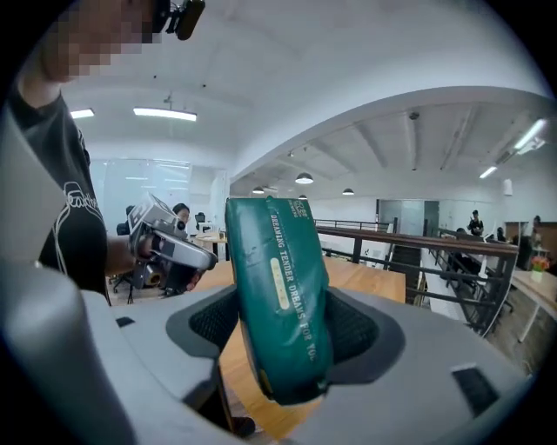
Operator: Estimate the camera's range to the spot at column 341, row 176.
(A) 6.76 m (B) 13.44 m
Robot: (A) 6.76 m
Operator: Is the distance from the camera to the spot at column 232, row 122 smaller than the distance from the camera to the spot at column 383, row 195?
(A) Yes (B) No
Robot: (A) Yes
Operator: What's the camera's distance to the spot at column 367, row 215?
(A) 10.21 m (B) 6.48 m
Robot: (B) 6.48 m
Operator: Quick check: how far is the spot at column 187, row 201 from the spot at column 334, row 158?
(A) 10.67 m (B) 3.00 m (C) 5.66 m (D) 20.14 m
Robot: (C) 5.66 m
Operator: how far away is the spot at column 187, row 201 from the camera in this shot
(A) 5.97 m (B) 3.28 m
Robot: (B) 3.28 m
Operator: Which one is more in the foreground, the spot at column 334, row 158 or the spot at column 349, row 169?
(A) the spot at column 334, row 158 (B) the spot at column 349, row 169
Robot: (A) the spot at column 334, row 158
